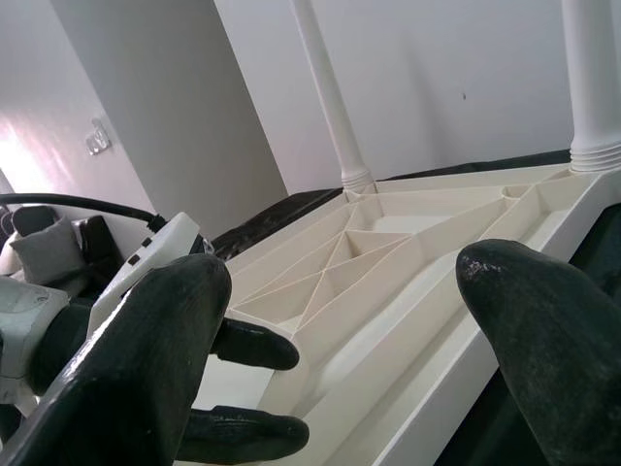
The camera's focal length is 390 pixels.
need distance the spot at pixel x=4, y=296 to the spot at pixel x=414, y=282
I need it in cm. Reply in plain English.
The distance of the spot at pixel x=4, y=296 from the spot at pixel x=414, y=282 is about 27.6 centimetres.

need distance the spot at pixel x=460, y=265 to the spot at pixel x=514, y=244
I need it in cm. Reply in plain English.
The distance of the spot at pixel x=460, y=265 from the spot at pixel x=514, y=244 is about 1.4 centimetres.

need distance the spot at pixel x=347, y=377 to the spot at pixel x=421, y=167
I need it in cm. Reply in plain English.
The distance of the spot at pixel x=347, y=377 from the spot at pixel x=421, y=167 is about 51.7 centimetres.

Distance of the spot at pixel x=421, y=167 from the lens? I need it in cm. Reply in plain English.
In camera coordinates, the spot at pixel x=421, y=167 has a depth of 66.9 centimetres.

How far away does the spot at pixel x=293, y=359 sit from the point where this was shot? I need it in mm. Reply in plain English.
The z-distance from the camera to the spot at pixel x=293, y=359 is 241 millimetres.

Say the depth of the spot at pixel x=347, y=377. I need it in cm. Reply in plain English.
In this image, the depth of the spot at pixel x=347, y=377 is roughly 21.7 centimetres.

